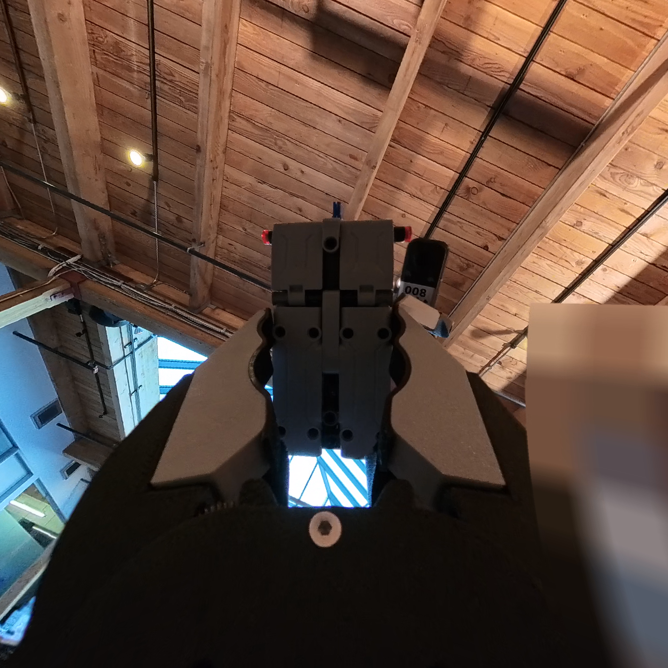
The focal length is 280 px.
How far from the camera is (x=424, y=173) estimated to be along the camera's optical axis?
211.7 cm

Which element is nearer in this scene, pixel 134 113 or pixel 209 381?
pixel 209 381

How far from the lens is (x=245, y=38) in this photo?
194.1 cm

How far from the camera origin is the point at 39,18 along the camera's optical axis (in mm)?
1924

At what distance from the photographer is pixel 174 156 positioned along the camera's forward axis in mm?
2502

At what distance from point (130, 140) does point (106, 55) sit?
1.807ft

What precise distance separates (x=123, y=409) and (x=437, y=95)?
595.7 centimetres

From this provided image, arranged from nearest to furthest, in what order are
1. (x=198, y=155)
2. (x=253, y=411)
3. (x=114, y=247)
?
(x=253, y=411) < (x=198, y=155) < (x=114, y=247)

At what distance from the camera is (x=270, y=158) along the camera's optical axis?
2317mm

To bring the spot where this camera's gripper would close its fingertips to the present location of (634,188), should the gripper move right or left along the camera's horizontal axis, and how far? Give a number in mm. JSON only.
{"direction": "right", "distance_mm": 2004}

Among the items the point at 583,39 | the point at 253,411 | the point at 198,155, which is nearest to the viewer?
the point at 253,411

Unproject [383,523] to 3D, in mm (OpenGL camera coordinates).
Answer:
(9, -34, -51)

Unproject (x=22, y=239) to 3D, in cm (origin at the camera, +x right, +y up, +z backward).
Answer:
(-334.7, 101.0, -300.7)

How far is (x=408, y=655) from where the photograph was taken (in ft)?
0.123

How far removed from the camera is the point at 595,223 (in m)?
2.026

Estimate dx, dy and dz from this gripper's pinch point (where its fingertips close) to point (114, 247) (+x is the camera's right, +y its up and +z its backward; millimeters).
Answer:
(-2536, 991, -3094)

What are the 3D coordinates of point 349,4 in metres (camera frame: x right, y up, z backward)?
(0.098, 2.034, -1.730)

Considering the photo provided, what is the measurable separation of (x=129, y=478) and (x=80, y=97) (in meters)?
3.600

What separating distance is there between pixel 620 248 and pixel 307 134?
2498 millimetres

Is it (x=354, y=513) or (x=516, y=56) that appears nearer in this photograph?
(x=354, y=513)

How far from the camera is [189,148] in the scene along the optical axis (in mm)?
2435

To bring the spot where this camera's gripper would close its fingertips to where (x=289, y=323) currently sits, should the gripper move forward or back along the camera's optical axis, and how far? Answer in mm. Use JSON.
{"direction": "back", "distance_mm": 23}

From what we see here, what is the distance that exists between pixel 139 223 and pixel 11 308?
4.362 feet

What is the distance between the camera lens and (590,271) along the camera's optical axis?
2.147 m

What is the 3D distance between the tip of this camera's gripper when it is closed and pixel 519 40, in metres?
2.516

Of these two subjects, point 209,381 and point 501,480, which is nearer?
point 501,480

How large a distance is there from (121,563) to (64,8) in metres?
3.548
